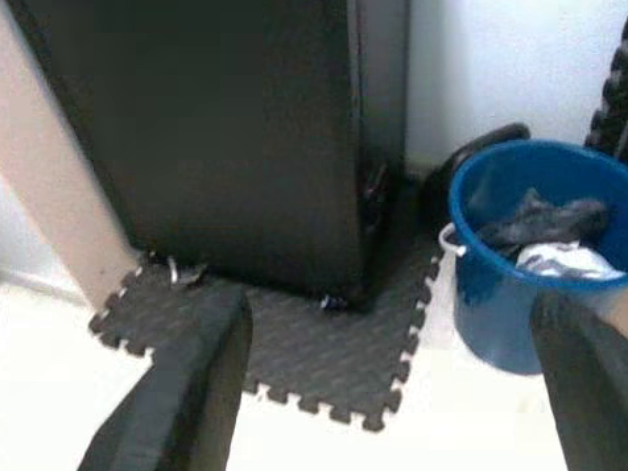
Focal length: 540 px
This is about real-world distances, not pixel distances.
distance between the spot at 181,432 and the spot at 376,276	0.922 m
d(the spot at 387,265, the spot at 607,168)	0.407 m
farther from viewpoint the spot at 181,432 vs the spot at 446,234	The spot at 446,234
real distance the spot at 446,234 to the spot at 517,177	0.155 m
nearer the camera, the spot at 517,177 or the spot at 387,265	The spot at 517,177
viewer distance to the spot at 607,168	0.784 m
